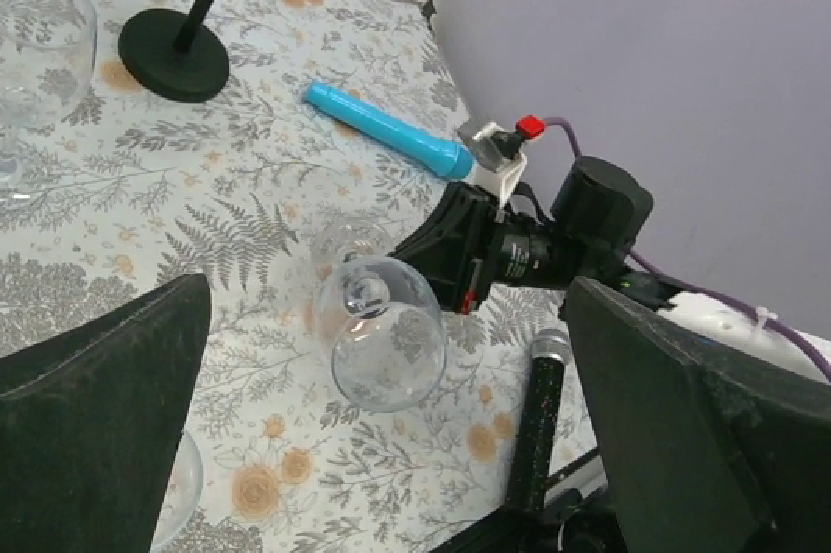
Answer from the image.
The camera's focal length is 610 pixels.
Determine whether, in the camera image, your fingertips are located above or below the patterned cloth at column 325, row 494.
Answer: Above.
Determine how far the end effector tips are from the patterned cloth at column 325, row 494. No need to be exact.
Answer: Approximately 45 cm.
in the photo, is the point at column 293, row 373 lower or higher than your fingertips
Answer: Lower.
